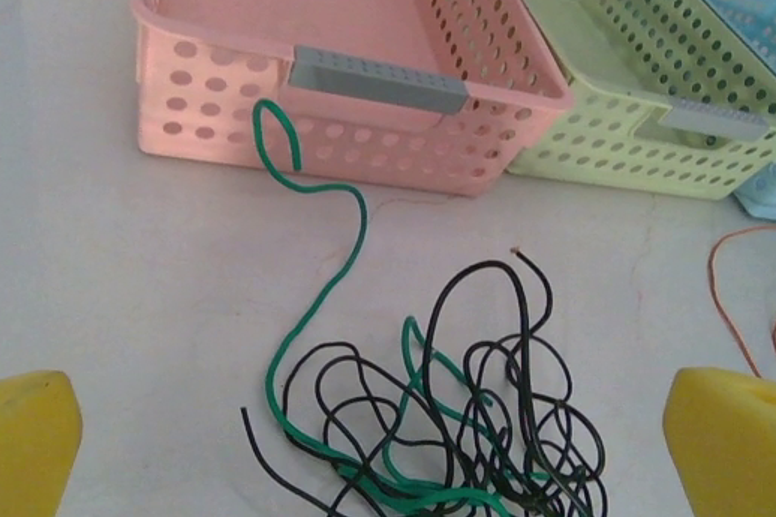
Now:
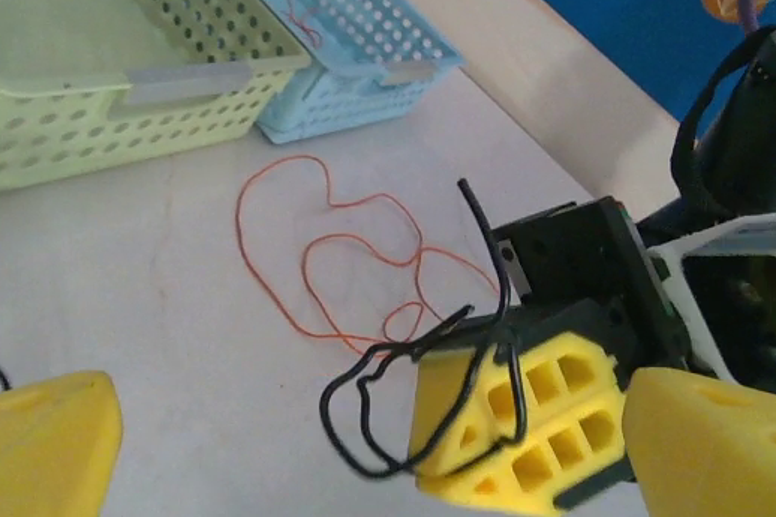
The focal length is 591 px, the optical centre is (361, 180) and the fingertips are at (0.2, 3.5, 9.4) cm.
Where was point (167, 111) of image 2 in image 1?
[674, 147]
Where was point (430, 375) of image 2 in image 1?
out of view
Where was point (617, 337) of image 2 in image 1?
out of view
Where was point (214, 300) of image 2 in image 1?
[683, 319]
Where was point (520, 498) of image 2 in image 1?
out of view
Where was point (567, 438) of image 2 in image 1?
out of view
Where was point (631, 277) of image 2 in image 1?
out of view
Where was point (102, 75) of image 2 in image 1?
[651, 94]
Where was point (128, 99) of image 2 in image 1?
[662, 119]
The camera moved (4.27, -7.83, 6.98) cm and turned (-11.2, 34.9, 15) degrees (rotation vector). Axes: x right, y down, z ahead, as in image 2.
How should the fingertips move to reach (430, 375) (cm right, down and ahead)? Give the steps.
In image 1: out of view, so can't triangulate
Depth ~ 17.9 cm
Right of the camera = (x - centre x) * depth / focal length = (430 - 361) * 17.9 / 591 = 2.1 cm
Down from the camera = (y - centre y) * depth / focal length = (375 - 180) * 17.9 / 591 = 5.9 cm
Offset = (right, down, depth) - fingertips = (2.1, 5.9, 17.9) - (0.2, 3.5, 9.4) = (1.9, 2.4, 8.5) cm
Between the fingers? no
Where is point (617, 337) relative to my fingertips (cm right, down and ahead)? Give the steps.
In image 1: out of view, so can't triangulate
Depth ~ 18.0 cm
Right of the camera = (x - centre x) * depth / focal length = (617 - 361) * 18.0 / 591 = 7.8 cm
Down from the camera = (y - centre y) * depth / focal length = (337 - 180) * 18.0 / 591 = 4.8 cm
Offset = (right, down, depth) - fingertips = (7.8, 4.8, 18.0) - (0.2, 3.5, 9.4) = (7.6, 1.3, 8.6) cm
Between the fingers? no
